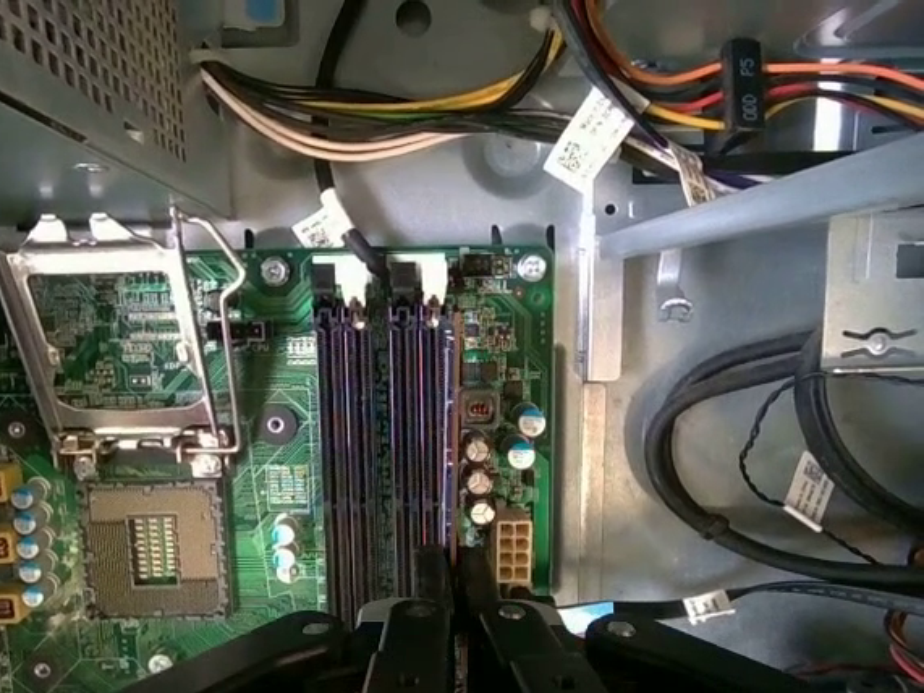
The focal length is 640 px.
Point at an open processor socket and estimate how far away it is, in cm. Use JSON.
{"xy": [149, 552], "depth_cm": 18.9}
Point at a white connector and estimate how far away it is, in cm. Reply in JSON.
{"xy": [515, 549], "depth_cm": 18.1}
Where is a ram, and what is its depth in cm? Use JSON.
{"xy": [450, 425], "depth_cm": 17.7}
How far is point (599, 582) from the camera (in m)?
0.210
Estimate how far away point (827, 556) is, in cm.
20.7
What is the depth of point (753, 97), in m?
0.151
